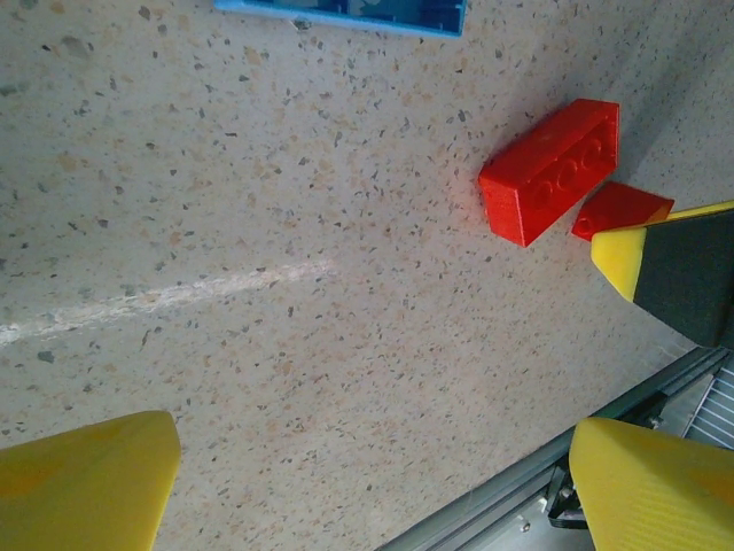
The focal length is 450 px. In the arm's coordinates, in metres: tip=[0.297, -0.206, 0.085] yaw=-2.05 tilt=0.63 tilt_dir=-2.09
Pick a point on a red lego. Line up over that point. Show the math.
Red lego: at (531, 184)
Going straight down, the gripper lands at: (240, 293)
Gap right in the image ≈ 0.110 m
Gap up in the image ≈ 0.023 m
Image right, in the arm's axes = (cos(yaw), sin(yaw)) = (cos(-2.05), sin(-2.05)) = (-0.461, -0.887)
Image up, in the arm's axes = (-sin(yaw), cos(yaw)) = (0.887, -0.461)
Move = gap right × image right + gap up × image up = 0.110 × (-0.461, -0.887) + 0.023 × (0.887, -0.461) = (-0.030, -0.108) m
Goal = tip + move = (0.297, -0.206) + (-0.030, -0.108) = (0.267, -0.314) m
Distance to move = √((-0.030)² + (-0.108)²) = 0.112 m
Lined up to begin with (within 0.02 m)? 0.112 ≥ 0.02, so no
